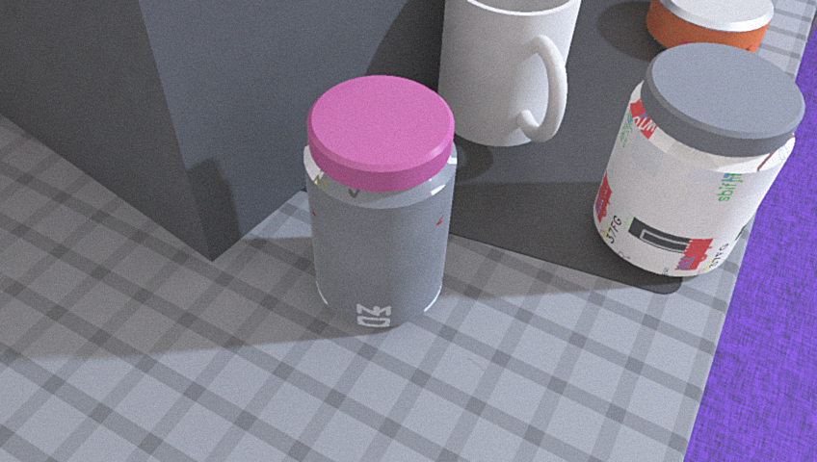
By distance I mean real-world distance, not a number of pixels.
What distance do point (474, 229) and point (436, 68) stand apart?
14.1cm

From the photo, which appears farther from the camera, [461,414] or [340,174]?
[461,414]

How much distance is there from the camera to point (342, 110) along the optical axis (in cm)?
29.2

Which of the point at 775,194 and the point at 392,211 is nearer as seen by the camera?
the point at 392,211

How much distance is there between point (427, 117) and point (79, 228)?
222mm

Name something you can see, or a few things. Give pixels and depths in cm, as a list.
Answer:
- can (709, 22): 49.2 cm

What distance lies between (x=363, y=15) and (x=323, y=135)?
129 millimetres

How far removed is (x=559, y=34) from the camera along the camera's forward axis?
0.395 meters

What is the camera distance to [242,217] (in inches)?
14.96

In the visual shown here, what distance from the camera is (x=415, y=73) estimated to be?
46.2 cm

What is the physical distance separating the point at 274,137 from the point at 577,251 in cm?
17.9

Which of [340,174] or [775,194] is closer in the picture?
[340,174]

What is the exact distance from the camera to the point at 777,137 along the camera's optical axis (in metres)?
0.309

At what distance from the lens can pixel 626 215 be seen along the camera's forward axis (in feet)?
1.195

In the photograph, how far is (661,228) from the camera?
353mm

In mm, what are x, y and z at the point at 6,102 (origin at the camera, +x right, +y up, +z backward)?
(-248, 79, -430)

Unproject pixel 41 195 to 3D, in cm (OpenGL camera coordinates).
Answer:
(-21.4, 2.1, -40.6)

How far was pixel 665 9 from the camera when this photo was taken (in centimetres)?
50.9
